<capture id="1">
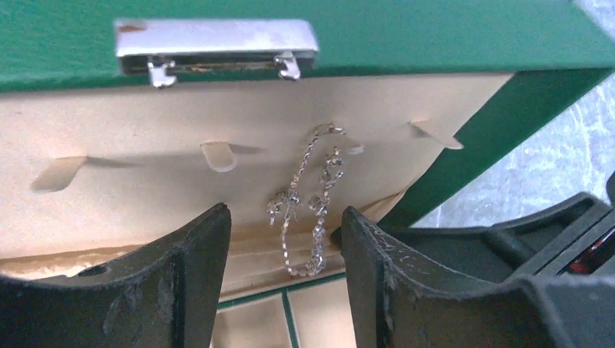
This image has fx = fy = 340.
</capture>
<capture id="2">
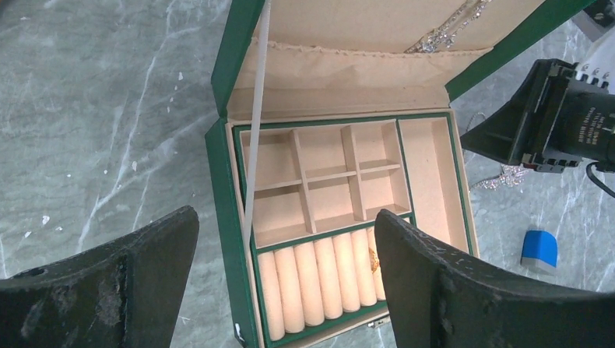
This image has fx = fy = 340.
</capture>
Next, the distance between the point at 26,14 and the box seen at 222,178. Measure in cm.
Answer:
18.1
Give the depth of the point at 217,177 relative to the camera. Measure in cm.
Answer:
25.7
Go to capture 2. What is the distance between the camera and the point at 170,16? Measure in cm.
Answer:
27.6
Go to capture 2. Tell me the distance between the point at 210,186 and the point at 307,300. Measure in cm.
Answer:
12.0
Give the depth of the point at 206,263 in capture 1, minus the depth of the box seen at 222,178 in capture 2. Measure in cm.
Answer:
-13.7
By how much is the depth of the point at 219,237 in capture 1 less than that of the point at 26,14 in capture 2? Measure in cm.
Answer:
10.4
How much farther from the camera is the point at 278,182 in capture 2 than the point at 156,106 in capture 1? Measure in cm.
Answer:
16.9
